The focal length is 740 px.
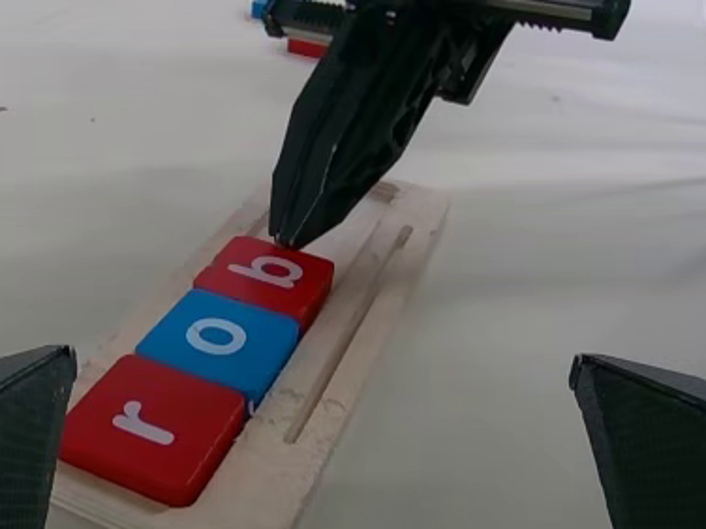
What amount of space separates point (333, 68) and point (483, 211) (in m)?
0.10

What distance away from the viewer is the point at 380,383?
200mm

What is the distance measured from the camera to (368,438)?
0.593 ft

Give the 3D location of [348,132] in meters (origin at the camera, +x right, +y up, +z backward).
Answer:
(-0.002, 0.036, -0.206)

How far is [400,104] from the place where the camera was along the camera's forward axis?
0.21 m

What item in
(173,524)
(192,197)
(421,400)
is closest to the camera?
(173,524)

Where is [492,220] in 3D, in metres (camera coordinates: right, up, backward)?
(0.051, 0.016, -0.284)

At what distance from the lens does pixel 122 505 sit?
0.455 ft

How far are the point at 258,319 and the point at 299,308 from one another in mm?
12

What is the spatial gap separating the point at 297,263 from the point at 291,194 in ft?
0.07

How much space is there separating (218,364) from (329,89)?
0.09 meters

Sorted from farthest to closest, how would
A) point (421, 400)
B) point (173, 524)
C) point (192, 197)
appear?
1. point (192, 197)
2. point (421, 400)
3. point (173, 524)

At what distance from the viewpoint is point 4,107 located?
0.979ft

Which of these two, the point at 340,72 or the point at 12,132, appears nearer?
the point at 340,72

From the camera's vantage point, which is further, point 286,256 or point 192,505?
point 286,256

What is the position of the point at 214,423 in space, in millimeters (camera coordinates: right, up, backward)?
(-30, -34, -155)

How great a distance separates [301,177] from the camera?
0.21 m

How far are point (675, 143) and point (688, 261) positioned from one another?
0.12 meters

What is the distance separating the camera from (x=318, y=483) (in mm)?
163

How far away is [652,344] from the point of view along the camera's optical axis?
0.746 ft

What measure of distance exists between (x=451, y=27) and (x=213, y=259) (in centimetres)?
9.4

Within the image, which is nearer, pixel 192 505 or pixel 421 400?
pixel 192 505

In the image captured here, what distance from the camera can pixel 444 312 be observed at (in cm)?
23.1
